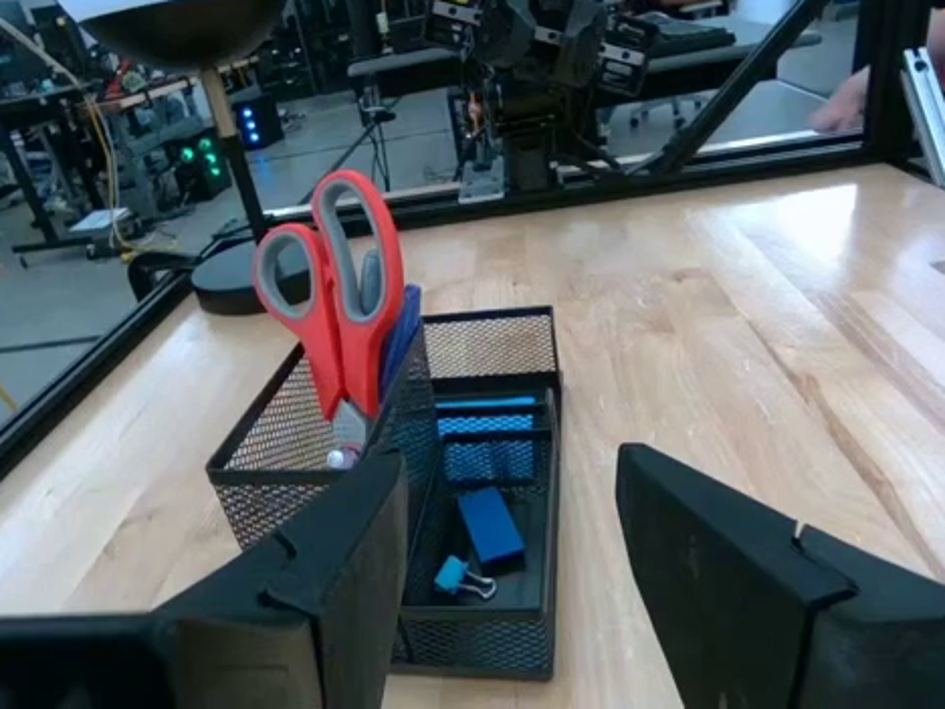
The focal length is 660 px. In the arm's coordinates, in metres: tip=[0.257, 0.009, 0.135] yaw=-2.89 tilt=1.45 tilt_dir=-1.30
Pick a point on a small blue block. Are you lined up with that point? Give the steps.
Small blue block: pixel (487, 528)
Spot straight below the gripper: below the picture
Offset right in the picture ≈ -0.016 m
Offset up in the picture ≈ 0.144 m
Picture right, in the arm's axes = (cos(yaw), sin(yaw)) = (cos(-2.89), sin(-2.89)) = (-0.969, -0.249)
Picture up, in the arm's axes = (-sin(yaw), cos(yaw)) = (0.249, -0.969)
Move = offset right * picture right + offset up * picture up = -0.016 * (-0.969, -0.249) + 0.144 * (0.249, -0.969) = (0.051, -0.136) m
New position = tip + move = (0.257, 0.009) + (0.051, -0.136) = (0.308, -0.127) m
Length of the move = sqrt(0.051^2 + (-0.136)^2) = 0.145 m
Lined up (within 0.02 m)? 0.145 >= 0.02, so no
